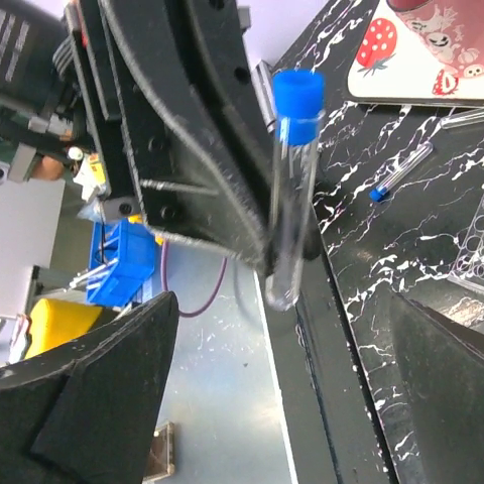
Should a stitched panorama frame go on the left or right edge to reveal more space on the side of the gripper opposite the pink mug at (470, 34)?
left
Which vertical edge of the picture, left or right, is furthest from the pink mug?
left
